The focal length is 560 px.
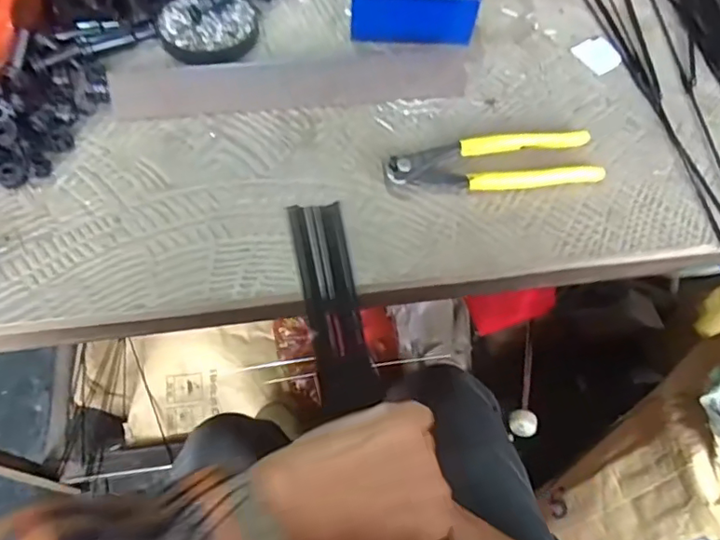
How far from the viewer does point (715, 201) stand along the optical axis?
0.437m

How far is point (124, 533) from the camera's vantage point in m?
0.214

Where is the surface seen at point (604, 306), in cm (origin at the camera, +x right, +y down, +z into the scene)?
(48.7, 7.4, 111.4)

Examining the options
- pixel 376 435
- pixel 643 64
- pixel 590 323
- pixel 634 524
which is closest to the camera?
pixel 376 435

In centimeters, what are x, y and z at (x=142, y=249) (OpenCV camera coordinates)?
(-15.4, -1.5, 39.0)

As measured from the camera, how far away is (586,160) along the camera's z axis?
45.5 cm

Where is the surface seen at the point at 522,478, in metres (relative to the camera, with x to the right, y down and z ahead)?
(0.153, 0.197, 0.522)

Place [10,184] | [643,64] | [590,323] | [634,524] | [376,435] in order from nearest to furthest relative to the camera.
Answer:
1. [376,435]
2. [10,184]
3. [643,64]
4. [634,524]
5. [590,323]

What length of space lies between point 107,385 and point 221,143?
0.826 m

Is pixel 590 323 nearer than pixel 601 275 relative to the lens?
No

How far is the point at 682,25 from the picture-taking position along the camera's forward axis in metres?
0.539

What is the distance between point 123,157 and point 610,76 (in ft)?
1.374

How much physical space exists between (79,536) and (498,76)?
0.458m

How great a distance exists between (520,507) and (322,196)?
334 mm

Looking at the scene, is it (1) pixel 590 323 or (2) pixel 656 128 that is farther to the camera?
(1) pixel 590 323

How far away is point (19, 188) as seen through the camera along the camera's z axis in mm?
408

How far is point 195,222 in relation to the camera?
1.315 feet

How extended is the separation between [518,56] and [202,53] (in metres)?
0.280

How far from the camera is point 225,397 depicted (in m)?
1.043

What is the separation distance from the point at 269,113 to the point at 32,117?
0.583ft

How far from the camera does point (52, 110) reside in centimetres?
42.4

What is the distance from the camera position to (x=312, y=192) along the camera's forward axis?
1.375 feet

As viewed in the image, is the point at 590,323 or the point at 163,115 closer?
the point at 163,115
